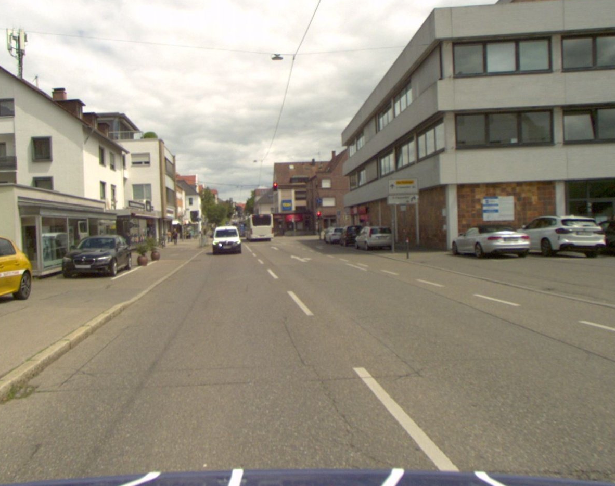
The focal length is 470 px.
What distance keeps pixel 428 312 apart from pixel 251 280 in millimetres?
7113

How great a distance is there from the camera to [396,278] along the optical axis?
14.8 metres

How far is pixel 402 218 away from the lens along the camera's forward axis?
1368 inches

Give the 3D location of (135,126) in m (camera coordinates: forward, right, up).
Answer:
(52.83, -20.47, 13.62)

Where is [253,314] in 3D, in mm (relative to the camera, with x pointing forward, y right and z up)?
(8982, -1100, -1362)

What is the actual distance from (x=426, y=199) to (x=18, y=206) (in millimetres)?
22056

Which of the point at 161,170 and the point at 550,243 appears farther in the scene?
the point at 161,170

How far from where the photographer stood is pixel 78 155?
1168 inches

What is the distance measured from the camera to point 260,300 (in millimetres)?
10625

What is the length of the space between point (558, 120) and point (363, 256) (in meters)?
11.8

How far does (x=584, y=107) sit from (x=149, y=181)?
119 feet

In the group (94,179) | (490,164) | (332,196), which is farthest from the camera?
(332,196)

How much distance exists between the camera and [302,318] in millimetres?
8496

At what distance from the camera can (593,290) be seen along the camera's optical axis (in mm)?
11710

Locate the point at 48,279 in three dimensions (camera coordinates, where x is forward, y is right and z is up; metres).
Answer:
(15.21, -9.00, -1.28)

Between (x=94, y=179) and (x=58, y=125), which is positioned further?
(x=94, y=179)

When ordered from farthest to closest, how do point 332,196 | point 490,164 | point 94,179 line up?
point 332,196 > point 94,179 > point 490,164

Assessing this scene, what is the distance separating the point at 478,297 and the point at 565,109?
1851cm

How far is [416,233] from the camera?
31.6m

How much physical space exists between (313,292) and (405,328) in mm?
4239

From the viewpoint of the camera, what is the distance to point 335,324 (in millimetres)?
8006

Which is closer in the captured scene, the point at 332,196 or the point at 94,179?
the point at 94,179

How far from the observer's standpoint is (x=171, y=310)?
9599mm
